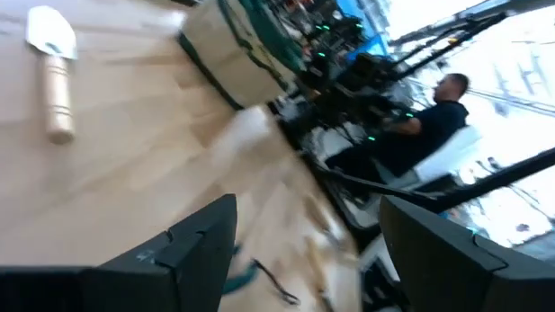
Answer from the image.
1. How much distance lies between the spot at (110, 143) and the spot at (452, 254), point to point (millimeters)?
291 millimeters.
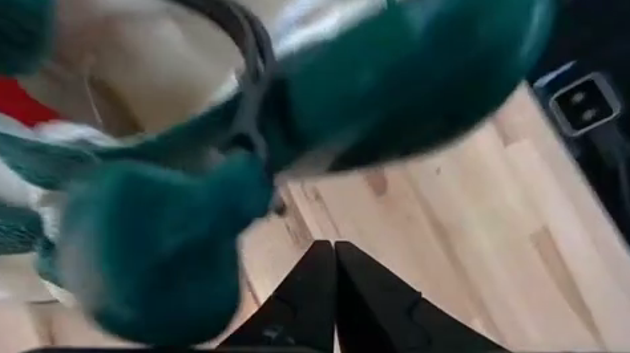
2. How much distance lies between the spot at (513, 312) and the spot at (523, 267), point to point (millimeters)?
40 millimeters.
